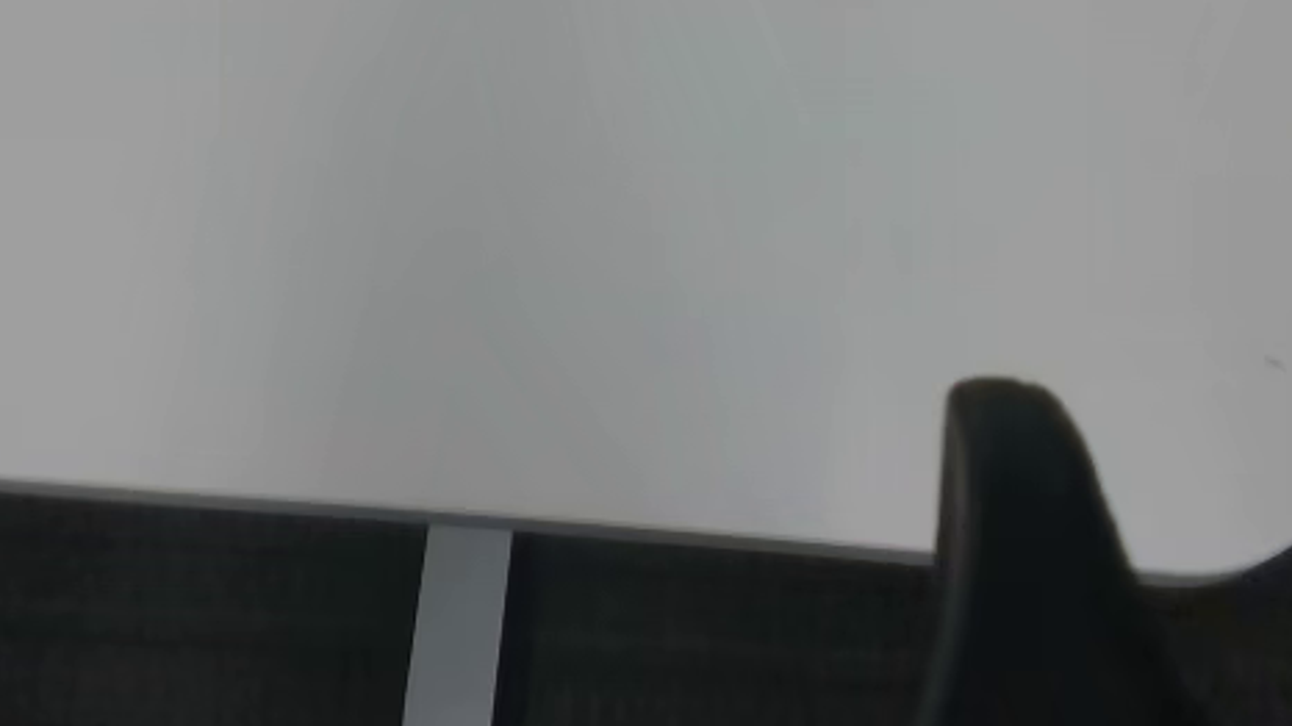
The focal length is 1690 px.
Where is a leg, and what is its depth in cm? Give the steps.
Location: (464, 649)
Edges: (414, 639), (496, 648)
Span in pixels = √((496 - 414)² + (648 - 639)²) = 82 px
True span ≈ 6.0 cm
Distance from the camera = focal length · true span / span in pixels = 1690 · 6.0 / 82 = 123.7 cm
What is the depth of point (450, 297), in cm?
49.3
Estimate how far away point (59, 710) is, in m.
1.22
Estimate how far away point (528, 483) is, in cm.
47.0
